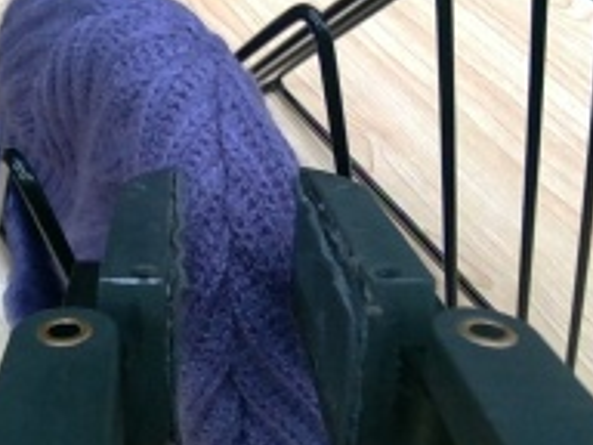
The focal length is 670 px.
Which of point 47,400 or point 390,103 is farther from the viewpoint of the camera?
point 390,103

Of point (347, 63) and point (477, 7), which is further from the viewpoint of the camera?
point (477, 7)

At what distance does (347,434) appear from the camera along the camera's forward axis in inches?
3.23

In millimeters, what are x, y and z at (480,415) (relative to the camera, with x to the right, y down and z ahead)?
(15, 17, 63)

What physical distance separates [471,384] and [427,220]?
26.0 centimetres

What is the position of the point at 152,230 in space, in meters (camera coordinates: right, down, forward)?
(-0.018, 0.001, 0.084)

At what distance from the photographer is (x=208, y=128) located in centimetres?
11.3

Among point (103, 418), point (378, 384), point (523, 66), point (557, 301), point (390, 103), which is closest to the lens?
point (103, 418)

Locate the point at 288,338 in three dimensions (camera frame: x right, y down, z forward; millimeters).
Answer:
(-2, 18, 107)

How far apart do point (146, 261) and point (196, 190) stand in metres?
0.032

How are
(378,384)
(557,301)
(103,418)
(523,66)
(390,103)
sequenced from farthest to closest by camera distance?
(523,66), (390,103), (557,301), (378,384), (103,418)

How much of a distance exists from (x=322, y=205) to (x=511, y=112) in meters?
0.289

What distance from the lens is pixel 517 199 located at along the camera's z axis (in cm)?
33.5

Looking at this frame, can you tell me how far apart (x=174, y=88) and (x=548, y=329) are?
23.5 centimetres

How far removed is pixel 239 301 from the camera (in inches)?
4.07

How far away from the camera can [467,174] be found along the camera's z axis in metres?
0.338

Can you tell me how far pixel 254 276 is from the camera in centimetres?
10.5

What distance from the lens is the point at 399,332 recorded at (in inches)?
3.07

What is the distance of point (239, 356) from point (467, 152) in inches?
10.30

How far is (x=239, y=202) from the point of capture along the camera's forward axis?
10.7 centimetres

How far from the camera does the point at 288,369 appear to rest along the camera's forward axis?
0.351 ft

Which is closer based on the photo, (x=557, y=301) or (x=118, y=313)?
(x=118, y=313)
